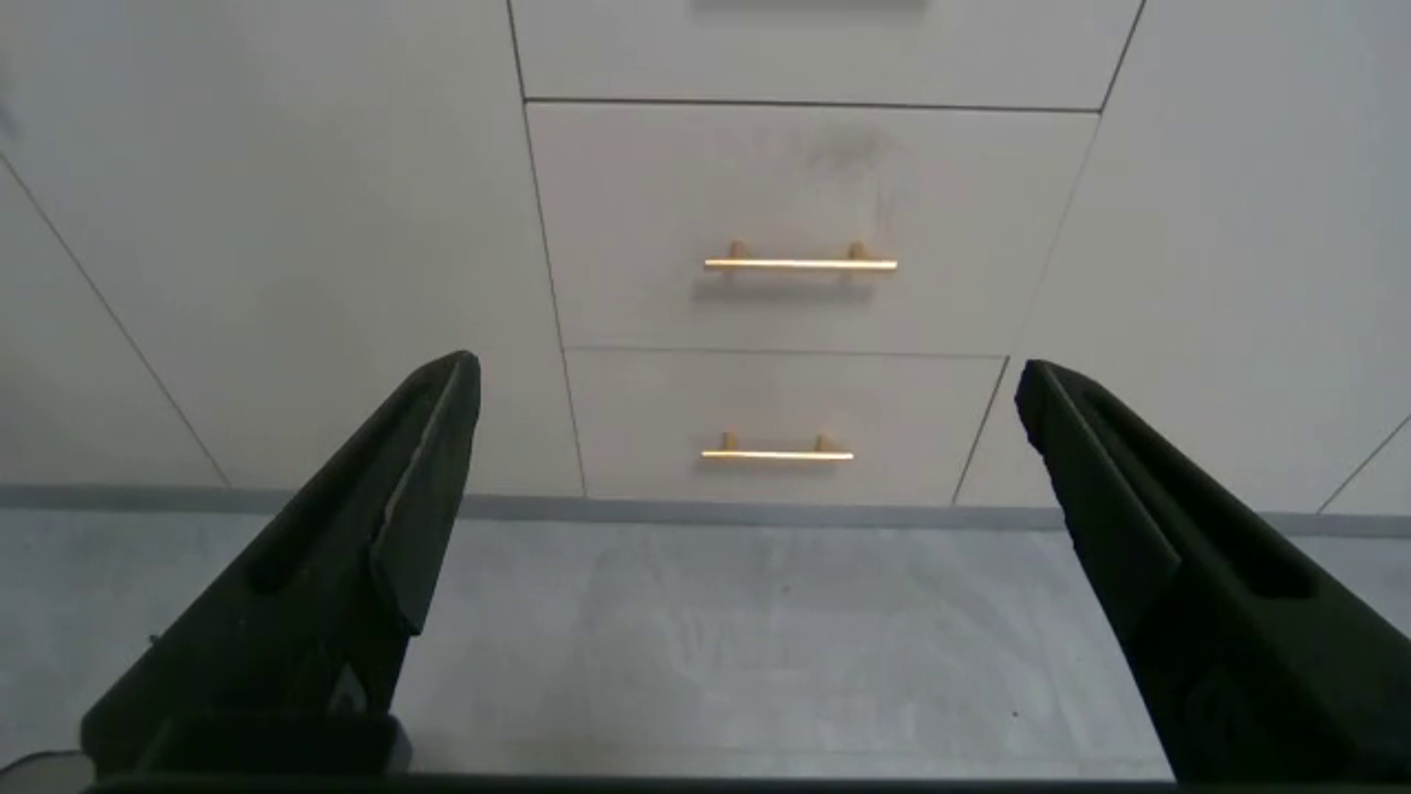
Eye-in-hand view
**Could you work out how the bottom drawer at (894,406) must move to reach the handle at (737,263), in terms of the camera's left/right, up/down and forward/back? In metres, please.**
0.171 left, then 0.123 up, then 0.148 back

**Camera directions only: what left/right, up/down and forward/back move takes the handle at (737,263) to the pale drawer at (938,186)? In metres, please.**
0.159 right, then 0.057 up, then 0.031 back

